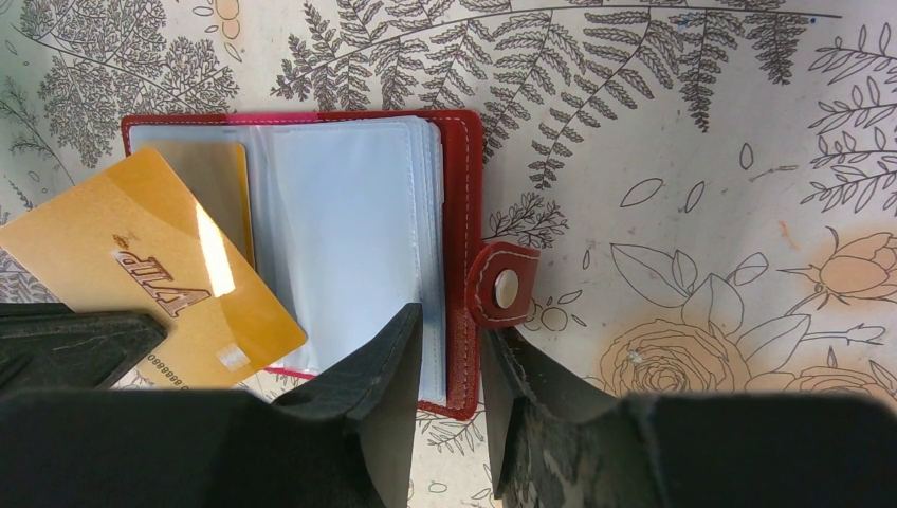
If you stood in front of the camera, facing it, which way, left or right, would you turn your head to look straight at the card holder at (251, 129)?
right
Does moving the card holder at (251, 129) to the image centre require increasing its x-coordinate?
yes
